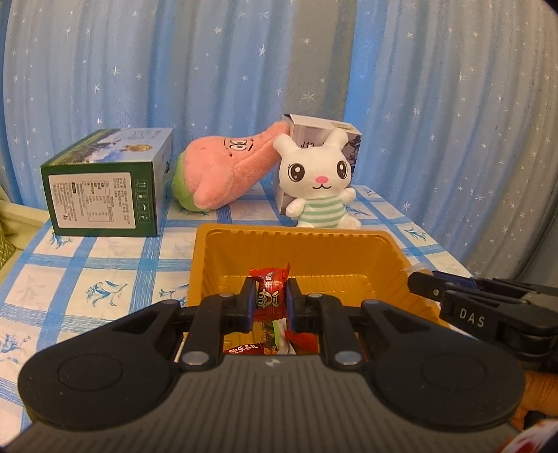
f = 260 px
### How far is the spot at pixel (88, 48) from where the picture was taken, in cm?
I'd estimate 51.2 cm.

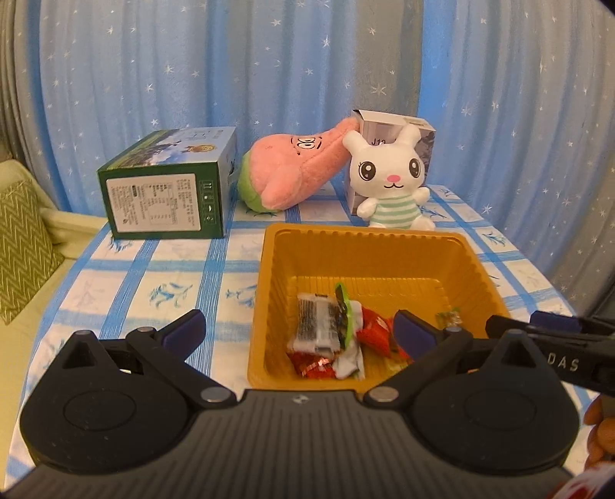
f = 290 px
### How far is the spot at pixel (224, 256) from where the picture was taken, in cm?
I'd estimate 41.7 cm.

